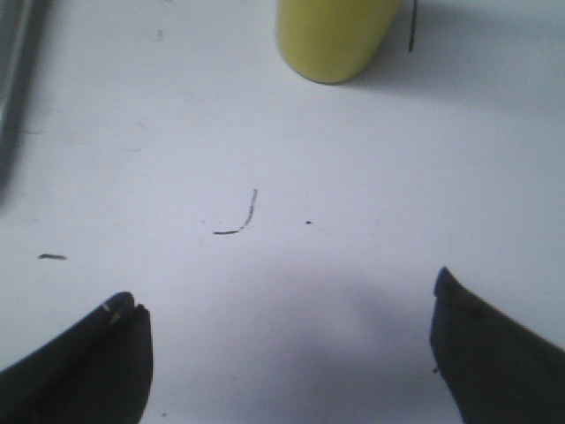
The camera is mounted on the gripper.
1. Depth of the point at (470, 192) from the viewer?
The point at (470, 192) is at a depth of 26.6 cm.
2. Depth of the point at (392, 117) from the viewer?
The point at (392, 117) is at a depth of 27.1 cm.
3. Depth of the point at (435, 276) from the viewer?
The point at (435, 276) is at a depth of 25.7 cm.
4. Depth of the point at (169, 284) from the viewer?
The point at (169, 284) is at a depth of 24.8 cm.
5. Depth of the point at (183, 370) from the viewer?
The point at (183, 370) is at a depth of 24.2 cm.
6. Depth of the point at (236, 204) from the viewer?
The point at (236, 204) is at a depth of 25.7 cm.
